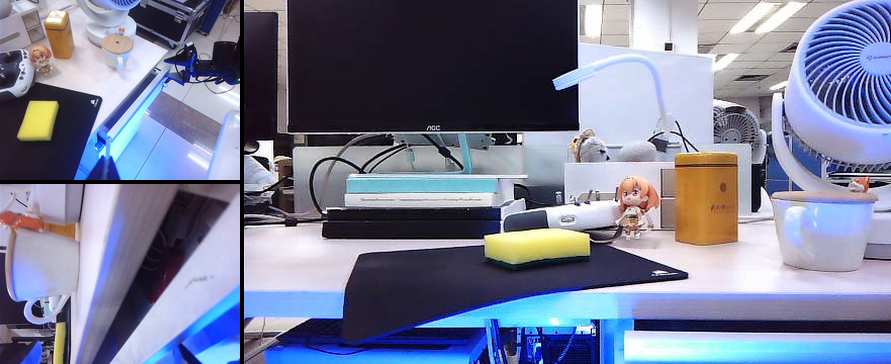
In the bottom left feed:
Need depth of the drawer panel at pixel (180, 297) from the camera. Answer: 2.8in
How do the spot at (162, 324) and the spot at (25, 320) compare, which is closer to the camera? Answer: The spot at (162, 324)
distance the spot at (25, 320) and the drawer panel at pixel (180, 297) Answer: 38.9in
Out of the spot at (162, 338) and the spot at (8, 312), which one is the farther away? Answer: The spot at (8, 312)
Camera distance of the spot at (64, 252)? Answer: 8.8in
